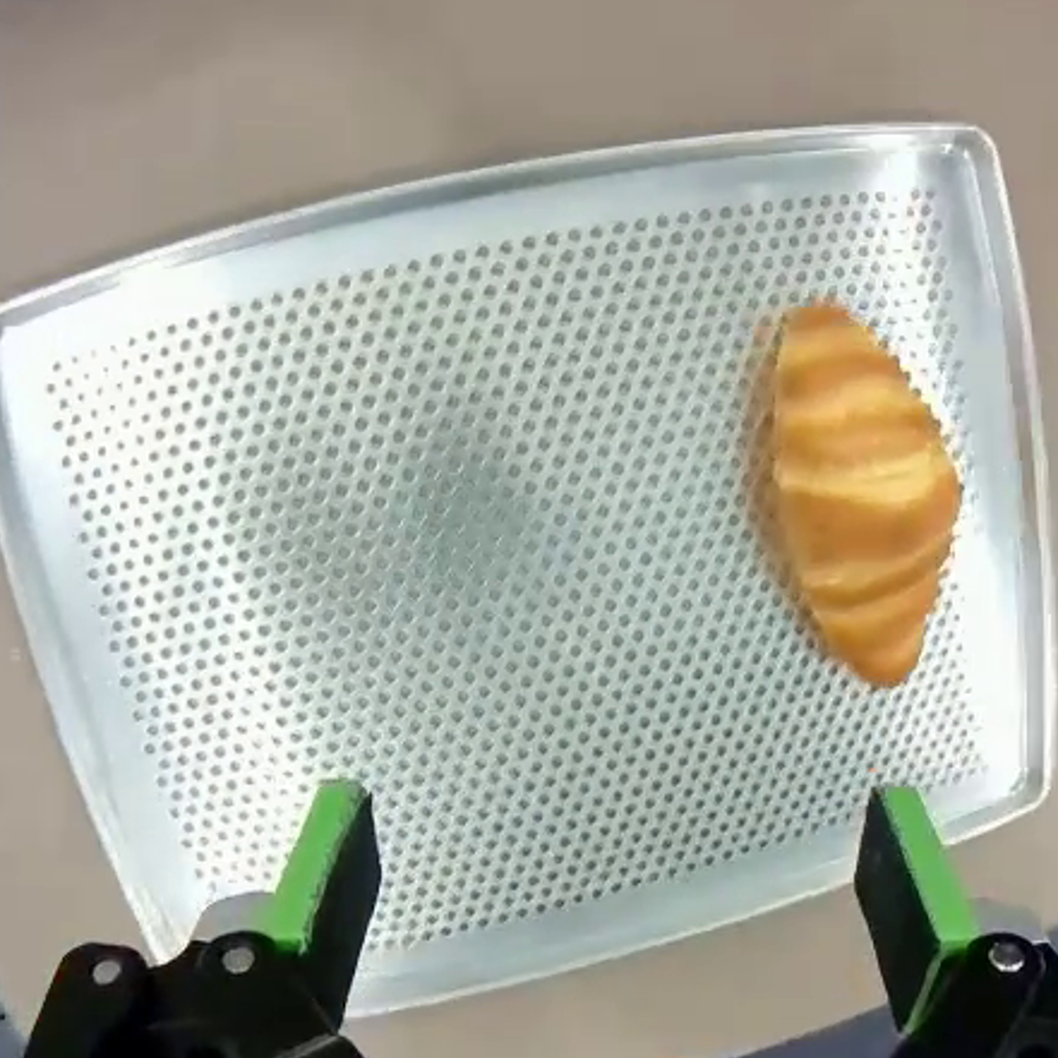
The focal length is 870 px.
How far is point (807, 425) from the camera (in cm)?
28.9
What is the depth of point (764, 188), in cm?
30.2
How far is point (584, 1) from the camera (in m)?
0.277
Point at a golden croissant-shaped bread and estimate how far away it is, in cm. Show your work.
Position in the image: (867, 483)
Edges: (778, 496), (958, 496)
Size in pixels = 958 - 778 = 180 px
Actual size ≈ 6.4 cm
Distance from the camera = focal length * actual size / size in pixels = 870 * 6.4 / 180 = 30.9 cm
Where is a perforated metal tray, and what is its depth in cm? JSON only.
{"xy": [375, 483], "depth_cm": 29.6}
